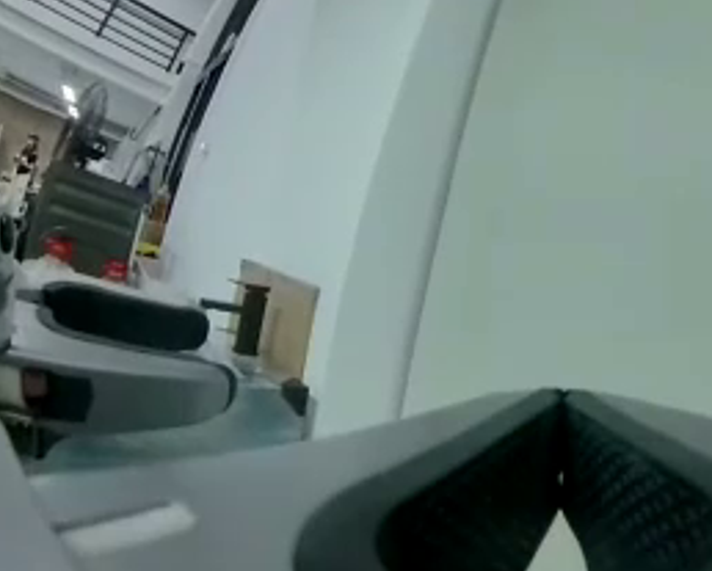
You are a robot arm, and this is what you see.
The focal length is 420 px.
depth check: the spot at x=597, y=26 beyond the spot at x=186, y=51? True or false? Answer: False.
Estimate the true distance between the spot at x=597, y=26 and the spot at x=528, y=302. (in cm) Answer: 65.1
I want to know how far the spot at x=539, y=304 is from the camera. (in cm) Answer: 75.9
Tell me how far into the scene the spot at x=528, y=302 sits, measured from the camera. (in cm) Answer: 78.0
